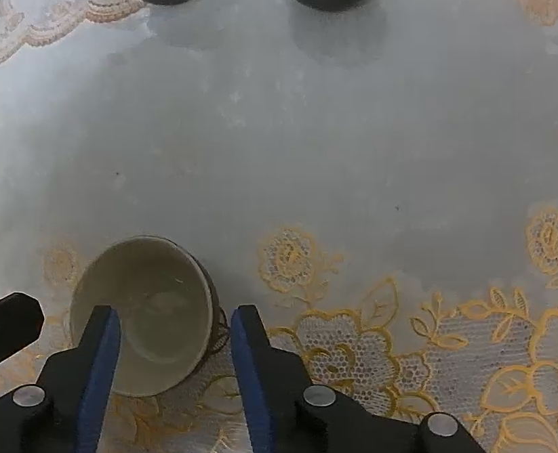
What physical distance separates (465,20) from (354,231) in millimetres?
124

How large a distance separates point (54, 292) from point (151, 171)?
80 millimetres

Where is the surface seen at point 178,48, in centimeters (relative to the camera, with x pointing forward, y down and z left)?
(20.8, -9.8, 5.2)

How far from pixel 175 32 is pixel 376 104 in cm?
12.0

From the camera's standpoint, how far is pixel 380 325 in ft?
0.508

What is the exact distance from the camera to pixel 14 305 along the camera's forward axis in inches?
4.65

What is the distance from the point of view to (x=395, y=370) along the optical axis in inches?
5.86

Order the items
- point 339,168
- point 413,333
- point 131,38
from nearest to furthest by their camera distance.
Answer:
point 413,333, point 339,168, point 131,38

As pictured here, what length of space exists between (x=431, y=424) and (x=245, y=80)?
168 millimetres

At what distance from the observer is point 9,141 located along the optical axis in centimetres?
22.1

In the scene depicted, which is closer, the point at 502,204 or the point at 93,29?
the point at 502,204

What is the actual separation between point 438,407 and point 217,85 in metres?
0.175

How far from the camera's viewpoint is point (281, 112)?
186 mm

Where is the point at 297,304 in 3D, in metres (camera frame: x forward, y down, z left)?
(0.163, 0.031, -0.008)

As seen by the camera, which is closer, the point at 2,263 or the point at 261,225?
the point at 261,225

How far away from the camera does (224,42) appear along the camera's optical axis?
0.203 meters

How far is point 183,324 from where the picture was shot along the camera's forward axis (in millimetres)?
161

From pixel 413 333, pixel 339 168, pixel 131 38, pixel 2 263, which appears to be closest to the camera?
pixel 413 333

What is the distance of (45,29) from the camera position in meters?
0.243

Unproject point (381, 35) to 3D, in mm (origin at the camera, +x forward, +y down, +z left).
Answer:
(185, -91, -54)

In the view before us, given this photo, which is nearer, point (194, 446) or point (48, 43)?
point (194, 446)

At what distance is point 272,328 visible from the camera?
16.3 cm

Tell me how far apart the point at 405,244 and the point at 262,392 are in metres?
0.095
